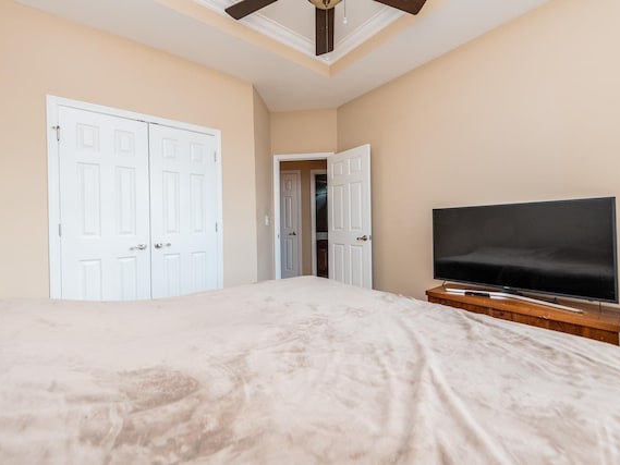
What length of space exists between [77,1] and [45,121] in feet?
2.87

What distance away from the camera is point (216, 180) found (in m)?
3.07

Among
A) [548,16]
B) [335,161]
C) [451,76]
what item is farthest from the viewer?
[335,161]

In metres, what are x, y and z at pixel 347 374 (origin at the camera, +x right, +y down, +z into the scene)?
(0.09, 0.34, 0.71)

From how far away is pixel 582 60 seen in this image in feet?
6.58

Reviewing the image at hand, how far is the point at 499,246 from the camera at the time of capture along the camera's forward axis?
2250 mm

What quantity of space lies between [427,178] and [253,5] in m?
2.12

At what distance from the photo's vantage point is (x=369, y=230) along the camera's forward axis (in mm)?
3424

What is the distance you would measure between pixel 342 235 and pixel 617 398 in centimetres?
323

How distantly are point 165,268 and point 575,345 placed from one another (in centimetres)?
285

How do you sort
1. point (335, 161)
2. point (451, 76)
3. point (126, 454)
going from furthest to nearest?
1. point (335, 161)
2. point (451, 76)
3. point (126, 454)

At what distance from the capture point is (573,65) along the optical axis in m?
2.05

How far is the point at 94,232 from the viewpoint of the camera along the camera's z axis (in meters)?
2.38

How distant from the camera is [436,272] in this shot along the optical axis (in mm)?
2698

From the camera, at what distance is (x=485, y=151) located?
2.54 m

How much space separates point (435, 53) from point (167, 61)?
98.7 inches

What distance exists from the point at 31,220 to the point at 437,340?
2709 mm

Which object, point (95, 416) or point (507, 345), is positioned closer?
point (95, 416)

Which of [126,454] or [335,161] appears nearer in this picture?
[126,454]

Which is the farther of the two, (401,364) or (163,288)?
(163,288)

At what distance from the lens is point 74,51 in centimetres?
231

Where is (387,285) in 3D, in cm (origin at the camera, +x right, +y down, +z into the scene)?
(91, 62, 345)

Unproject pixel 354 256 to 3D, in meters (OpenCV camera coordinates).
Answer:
(0.55, 0.29, 3.62)
